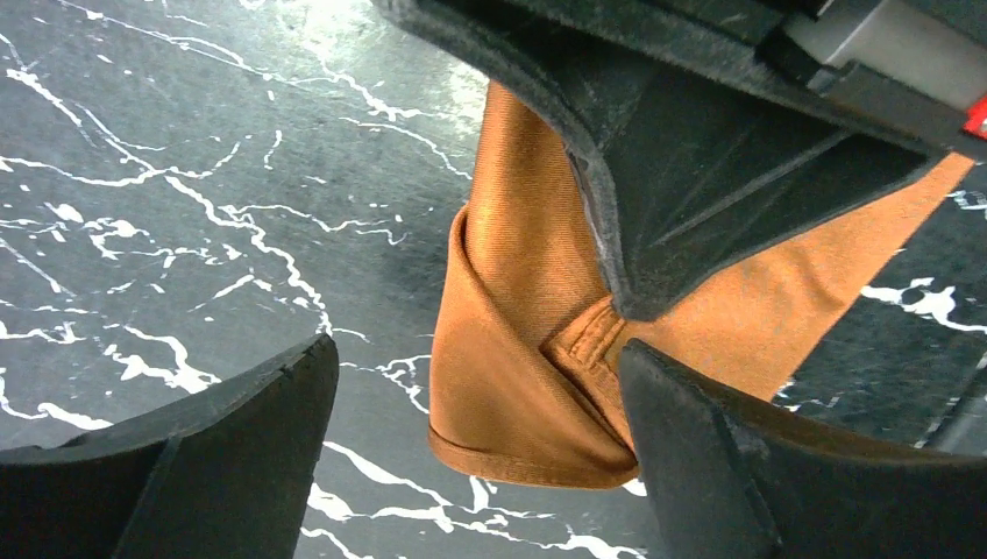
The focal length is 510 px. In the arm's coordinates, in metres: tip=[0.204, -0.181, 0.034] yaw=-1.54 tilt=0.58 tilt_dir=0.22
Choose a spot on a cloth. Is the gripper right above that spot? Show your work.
Cloth: pixel (532, 334)
Where the gripper would land: (476, 342)
Offset right in the picture ≈ 0.016 m
Offset up in the picture ≈ 0.001 m
Picture right, in the arm's axes = (cos(yaw), sin(yaw)) = (cos(-1.54), sin(-1.54)) = (0.031, -1.000)
Picture up, in the arm's axes = (-sin(yaw), cos(yaw)) = (1.000, 0.031)
Move = offset right * picture right + offset up * picture up = 0.016 * (0.031, -1.000) + 0.001 * (1.000, 0.031) = (0.001, -0.016) m
New position = tip + move = (0.204, -0.181) + (0.001, -0.016) = (0.205, -0.197) m
Length of the move = sqrt(0.001^2 + (-0.016)^2) = 0.016 m
Lined up (within 0.02 m)? 0.016 < 0.02, so yes
